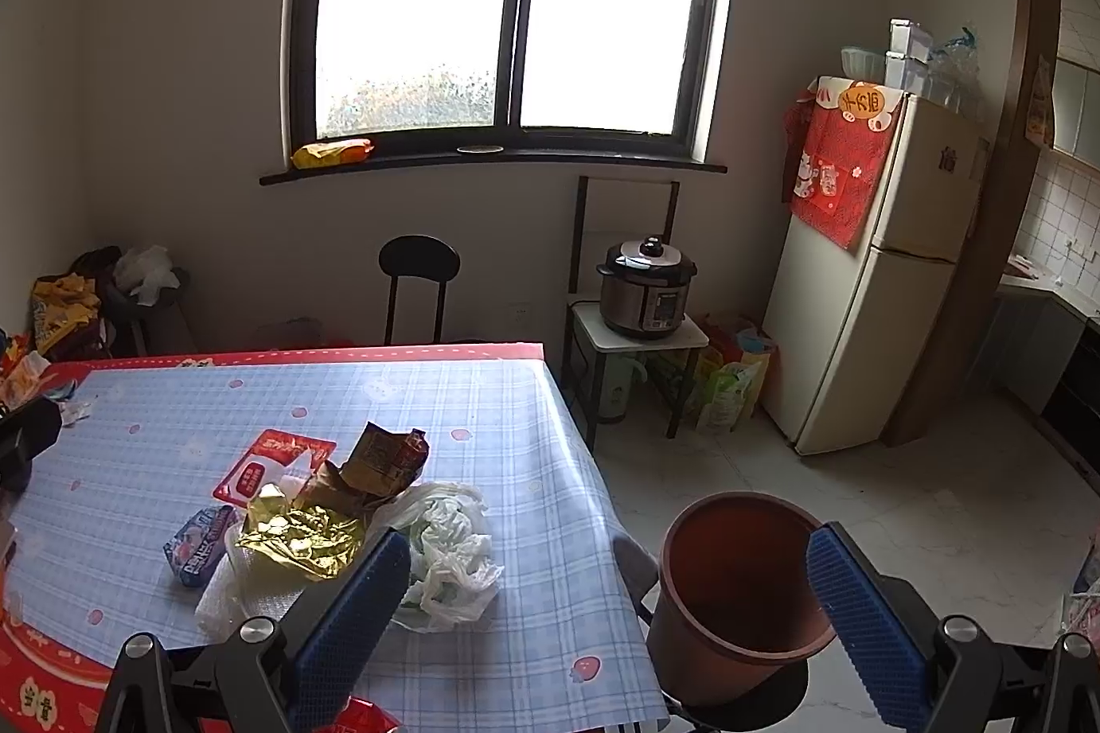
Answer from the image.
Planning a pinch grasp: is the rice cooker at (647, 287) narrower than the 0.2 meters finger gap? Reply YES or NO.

NO

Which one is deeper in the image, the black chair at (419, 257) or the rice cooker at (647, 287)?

rice cooker

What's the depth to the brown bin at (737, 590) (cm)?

70.2

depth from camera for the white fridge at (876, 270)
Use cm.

132.3

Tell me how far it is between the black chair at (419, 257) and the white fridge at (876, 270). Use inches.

52.6

